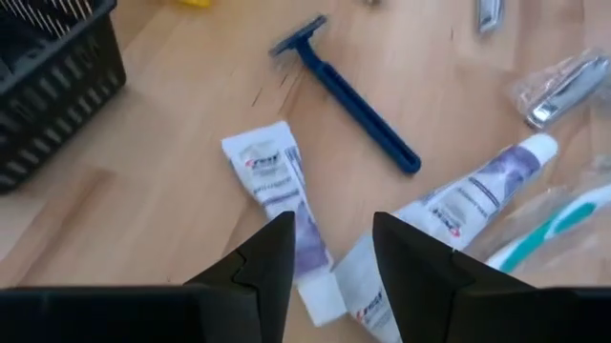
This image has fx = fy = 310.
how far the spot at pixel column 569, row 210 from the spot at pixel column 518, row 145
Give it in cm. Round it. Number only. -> 4
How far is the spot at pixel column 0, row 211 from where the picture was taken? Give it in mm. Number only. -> 143
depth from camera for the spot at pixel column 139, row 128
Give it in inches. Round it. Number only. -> 7
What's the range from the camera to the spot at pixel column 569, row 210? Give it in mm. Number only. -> 160
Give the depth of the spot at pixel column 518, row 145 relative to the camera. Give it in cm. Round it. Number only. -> 16
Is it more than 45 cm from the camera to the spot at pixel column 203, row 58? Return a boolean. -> False
